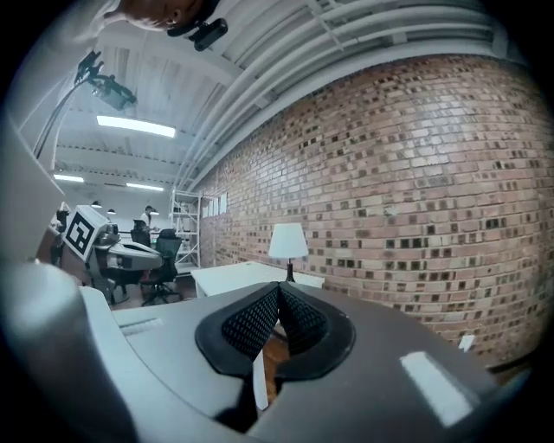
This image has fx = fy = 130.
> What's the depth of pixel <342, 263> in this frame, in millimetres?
about 739 millimetres
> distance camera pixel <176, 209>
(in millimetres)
about 2436 millimetres
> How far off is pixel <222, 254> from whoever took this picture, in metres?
about 1.843 metres
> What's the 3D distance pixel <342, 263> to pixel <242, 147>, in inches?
about 71.0 inches
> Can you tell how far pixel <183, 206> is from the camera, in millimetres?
about 2692 millimetres
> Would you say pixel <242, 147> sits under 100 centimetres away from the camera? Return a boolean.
false
